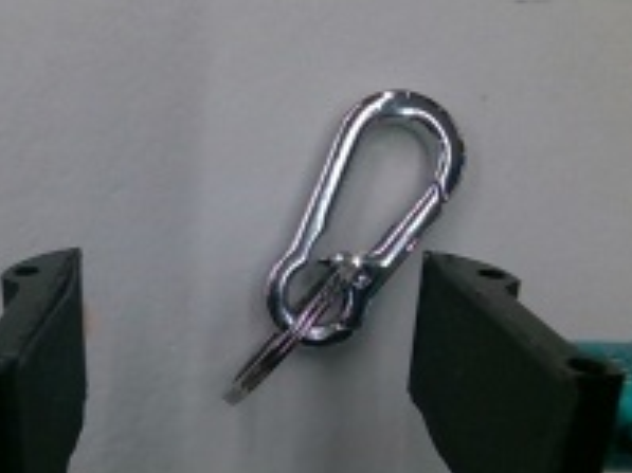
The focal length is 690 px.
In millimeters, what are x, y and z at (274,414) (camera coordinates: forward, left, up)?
(126, 8, -33)

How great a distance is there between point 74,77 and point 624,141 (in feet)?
0.336

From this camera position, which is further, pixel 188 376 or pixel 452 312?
pixel 188 376

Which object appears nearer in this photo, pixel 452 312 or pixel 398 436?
pixel 452 312

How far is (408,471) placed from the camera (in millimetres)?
129

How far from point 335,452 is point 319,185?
0.160 ft

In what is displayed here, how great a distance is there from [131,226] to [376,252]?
0.147 feet

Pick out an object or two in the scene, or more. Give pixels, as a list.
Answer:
- thin metal key ring (290, 344)

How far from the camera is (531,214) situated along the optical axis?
136 millimetres

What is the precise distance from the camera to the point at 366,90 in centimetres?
13.3

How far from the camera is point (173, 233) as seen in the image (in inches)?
4.93

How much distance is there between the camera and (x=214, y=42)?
0.129 metres

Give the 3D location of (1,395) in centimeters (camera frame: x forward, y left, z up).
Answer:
(6.3, 3.1, -1.6)

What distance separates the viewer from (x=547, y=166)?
13.8 centimetres

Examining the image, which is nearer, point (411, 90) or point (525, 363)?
point (525, 363)

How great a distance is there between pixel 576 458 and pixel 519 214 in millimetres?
69

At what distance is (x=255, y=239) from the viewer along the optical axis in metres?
0.128

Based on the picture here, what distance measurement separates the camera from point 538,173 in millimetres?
137
